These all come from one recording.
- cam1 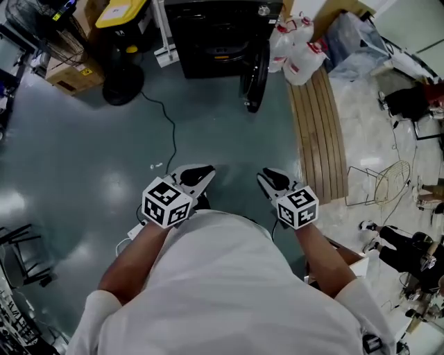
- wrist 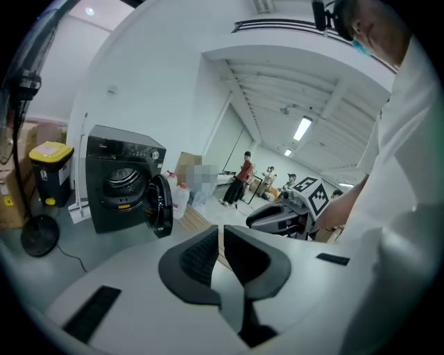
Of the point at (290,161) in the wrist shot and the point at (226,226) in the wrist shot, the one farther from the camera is the point at (290,161) in the wrist shot.
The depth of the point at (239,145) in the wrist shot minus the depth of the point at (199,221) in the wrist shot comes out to 2.39 m.
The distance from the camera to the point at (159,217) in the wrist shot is 0.55 m.
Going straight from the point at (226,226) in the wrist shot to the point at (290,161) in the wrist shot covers 5.54 m.
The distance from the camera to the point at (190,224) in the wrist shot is 1.41 m.
